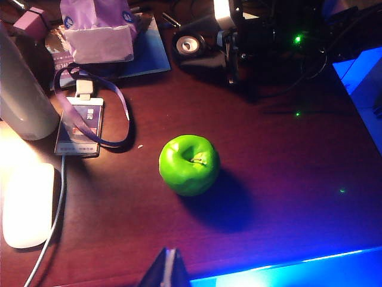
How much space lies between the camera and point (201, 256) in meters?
0.348

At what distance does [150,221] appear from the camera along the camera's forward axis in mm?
365

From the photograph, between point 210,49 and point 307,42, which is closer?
point 307,42

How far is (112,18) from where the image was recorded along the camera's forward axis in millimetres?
445

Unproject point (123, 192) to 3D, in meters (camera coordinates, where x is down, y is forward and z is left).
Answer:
(0.068, 0.383, 0.102)

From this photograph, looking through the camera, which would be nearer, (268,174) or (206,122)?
(268,174)

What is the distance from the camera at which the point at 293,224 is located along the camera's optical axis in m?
0.374

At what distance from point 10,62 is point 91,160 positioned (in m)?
0.161

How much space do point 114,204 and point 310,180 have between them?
28.8cm

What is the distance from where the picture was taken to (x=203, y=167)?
33.4cm

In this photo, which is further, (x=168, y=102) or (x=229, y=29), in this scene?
(x=168, y=102)

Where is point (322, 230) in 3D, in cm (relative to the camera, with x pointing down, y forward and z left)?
(11.8, 37.2, -17.3)

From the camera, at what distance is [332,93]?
0.495 metres

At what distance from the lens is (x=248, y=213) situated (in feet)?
1.240

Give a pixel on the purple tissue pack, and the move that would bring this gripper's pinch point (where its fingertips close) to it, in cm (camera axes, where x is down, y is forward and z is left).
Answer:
[98,27], offset (-21.6, 31.9, 13.9)

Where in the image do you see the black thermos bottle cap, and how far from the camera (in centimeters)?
(190, 43), 48.4 centimeters

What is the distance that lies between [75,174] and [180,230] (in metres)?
0.171

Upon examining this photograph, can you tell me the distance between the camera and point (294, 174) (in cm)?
41.2

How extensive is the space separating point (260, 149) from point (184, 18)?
0.334m
